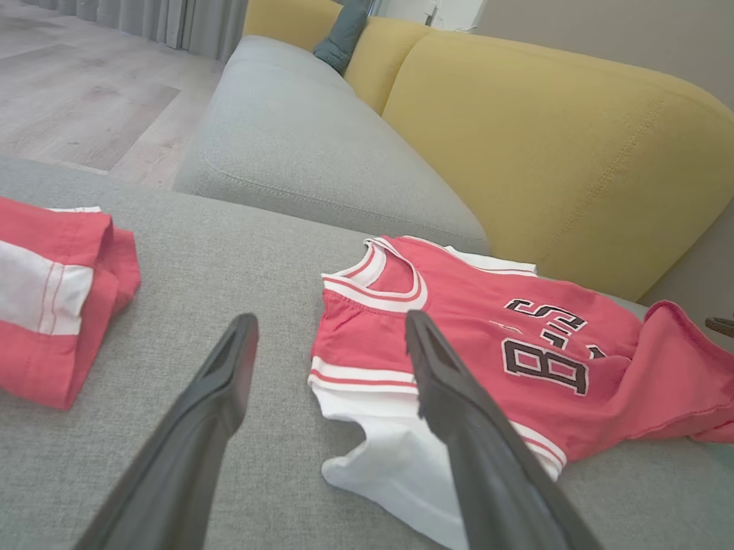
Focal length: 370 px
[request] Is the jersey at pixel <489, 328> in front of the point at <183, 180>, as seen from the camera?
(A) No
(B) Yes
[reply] (B)
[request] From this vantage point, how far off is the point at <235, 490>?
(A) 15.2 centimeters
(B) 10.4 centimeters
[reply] (A)
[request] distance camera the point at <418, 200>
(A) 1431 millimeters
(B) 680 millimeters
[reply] (B)
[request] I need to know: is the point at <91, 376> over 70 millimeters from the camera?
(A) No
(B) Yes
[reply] (B)
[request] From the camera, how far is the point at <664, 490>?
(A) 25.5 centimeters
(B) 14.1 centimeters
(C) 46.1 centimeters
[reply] (A)
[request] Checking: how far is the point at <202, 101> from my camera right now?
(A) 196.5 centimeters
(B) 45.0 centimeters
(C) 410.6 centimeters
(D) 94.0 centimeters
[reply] (A)
